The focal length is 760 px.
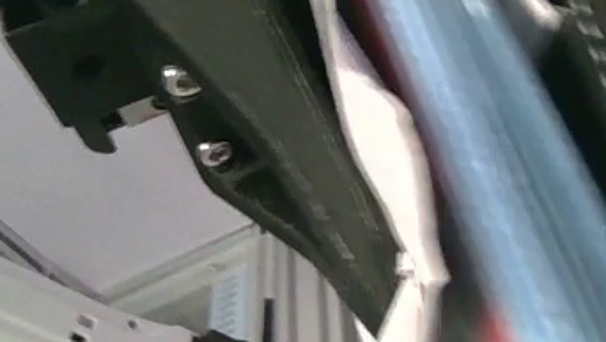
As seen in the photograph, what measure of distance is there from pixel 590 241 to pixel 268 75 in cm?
6.3

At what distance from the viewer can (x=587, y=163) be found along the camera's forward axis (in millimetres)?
64

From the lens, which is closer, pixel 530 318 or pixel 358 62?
pixel 530 318

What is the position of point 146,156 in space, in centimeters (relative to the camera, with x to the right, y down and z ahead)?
(-13.8, -1.3, 73.0)

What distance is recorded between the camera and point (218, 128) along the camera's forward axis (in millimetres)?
151

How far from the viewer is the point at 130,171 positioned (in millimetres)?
741

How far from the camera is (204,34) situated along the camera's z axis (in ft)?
0.383

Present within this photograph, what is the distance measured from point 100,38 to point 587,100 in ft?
0.355

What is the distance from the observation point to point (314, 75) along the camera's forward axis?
0.111 metres

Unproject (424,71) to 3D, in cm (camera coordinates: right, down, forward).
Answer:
(1.1, -0.9, 7.0)

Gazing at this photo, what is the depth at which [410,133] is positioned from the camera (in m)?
0.070

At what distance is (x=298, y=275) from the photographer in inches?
27.50

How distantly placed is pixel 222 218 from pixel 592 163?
2.371ft

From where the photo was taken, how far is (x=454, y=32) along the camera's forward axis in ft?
0.235

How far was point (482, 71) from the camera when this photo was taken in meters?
0.069

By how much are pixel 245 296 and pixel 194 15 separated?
0.614m

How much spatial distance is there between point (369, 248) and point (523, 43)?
0.039 metres

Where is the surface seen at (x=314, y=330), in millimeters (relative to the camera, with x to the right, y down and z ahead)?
(12, 132, 640)
